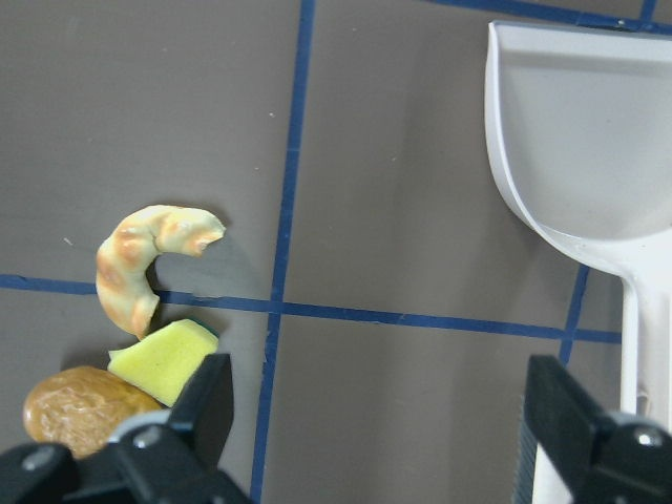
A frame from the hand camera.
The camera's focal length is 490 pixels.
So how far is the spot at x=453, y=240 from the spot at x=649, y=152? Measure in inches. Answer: 6.5 inches
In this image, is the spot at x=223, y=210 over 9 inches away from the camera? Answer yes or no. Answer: Yes
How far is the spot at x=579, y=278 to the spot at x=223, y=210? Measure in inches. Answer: 11.0 inches
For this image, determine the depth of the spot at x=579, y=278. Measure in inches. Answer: 15.0 inches
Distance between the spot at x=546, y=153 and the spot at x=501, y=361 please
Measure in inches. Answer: 6.5 inches
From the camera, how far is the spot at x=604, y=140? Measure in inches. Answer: 14.5 inches
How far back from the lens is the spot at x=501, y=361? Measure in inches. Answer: 15.3 inches
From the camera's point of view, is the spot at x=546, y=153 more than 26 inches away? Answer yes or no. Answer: No
